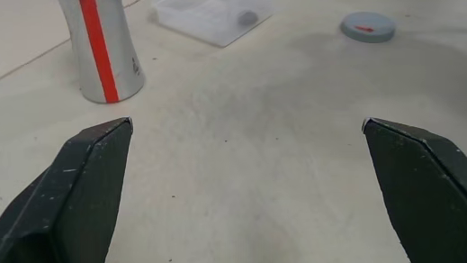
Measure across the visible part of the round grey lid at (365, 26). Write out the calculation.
True size ≈ 4.5 cm
Edges: (342, 24), (394, 30)
Size in pixels = √((394 − 342)² + (30 − 24)²) = 52 px
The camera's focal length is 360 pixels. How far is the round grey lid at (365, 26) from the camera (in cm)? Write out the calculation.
Distance from the camera = focal length × true size / size in pixels = 360 × 4.5 / 52 = 31.2 cm
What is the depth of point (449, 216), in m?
0.067
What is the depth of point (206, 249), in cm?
17.6
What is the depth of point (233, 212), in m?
0.191
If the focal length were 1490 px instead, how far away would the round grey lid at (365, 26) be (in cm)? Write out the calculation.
Distance from the camera = focal length × true size / size in pixels = 1490 × 4.5 / 52 = 128.9 cm
